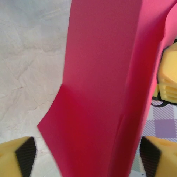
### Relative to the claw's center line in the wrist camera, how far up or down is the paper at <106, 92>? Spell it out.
Thirty-one millimetres up

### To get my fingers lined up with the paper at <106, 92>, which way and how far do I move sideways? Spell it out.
Twelve millimetres right

